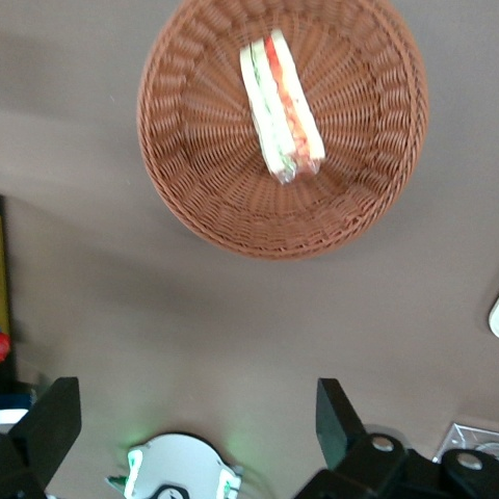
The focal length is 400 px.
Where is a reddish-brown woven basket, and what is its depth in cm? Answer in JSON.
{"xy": [359, 62], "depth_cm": 41.7}
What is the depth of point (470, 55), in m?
0.414
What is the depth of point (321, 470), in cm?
8.9
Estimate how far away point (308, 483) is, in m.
0.084
